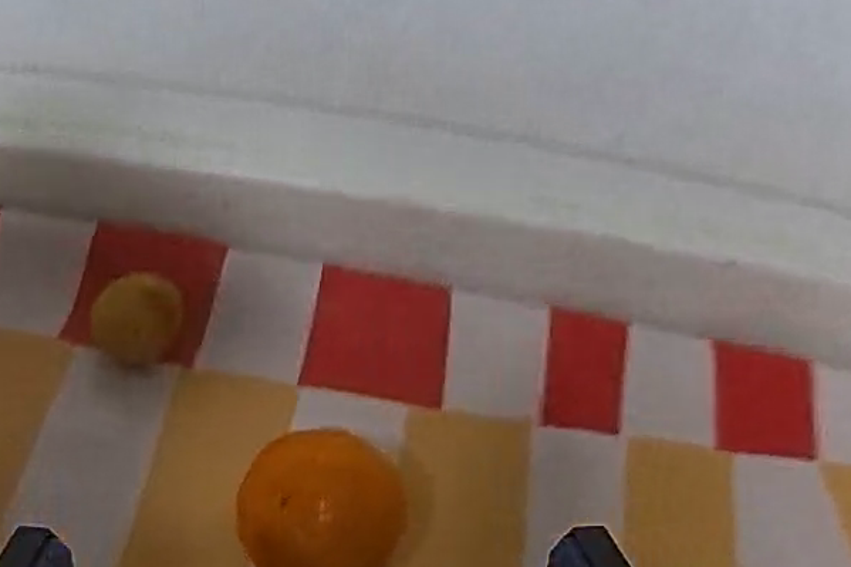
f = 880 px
Do you know how wide the small yellow fruit is? [metres] Answer: The small yellow fruit: about 0.028 meters.
